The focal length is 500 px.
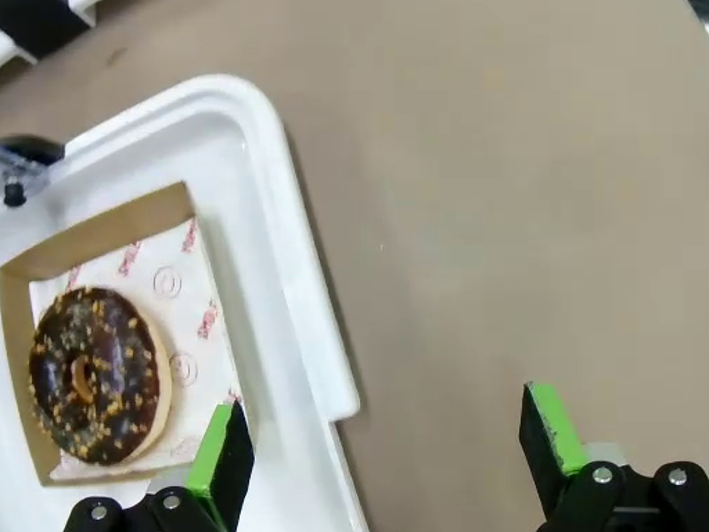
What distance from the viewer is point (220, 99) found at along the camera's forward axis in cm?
23.8

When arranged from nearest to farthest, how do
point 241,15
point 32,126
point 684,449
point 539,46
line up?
point 684,449 < point 539,46 < point 241,15 < point 32,126

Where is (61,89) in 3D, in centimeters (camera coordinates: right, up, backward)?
(-20.7, 12.2, -29.5)

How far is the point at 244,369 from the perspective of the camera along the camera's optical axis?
237 millimetres

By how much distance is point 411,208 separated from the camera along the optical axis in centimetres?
24.2

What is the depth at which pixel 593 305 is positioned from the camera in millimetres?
221

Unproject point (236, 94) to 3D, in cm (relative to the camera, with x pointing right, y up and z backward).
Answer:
(-5.9, 8.5, -23.5)

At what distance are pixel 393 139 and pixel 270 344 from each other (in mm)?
118

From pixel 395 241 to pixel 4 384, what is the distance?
10.67 inches

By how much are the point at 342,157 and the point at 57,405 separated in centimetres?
19.7

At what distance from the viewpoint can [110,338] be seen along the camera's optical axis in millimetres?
221

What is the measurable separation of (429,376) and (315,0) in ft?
0.72

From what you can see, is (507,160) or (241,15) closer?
(507,160)

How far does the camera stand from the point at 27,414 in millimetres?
233

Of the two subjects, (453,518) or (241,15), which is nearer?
(453,518)

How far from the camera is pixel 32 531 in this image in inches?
10.09

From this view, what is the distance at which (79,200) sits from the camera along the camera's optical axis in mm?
266

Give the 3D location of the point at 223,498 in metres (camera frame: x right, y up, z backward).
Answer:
(-0.032, -0.057, -0.112)

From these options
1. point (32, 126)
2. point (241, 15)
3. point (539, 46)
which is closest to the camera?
point (539, 46)

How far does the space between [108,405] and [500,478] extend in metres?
0.19

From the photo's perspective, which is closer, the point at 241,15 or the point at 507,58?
the point at 507,58

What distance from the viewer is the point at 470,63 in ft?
0.80

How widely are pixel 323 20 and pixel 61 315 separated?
0.22 m
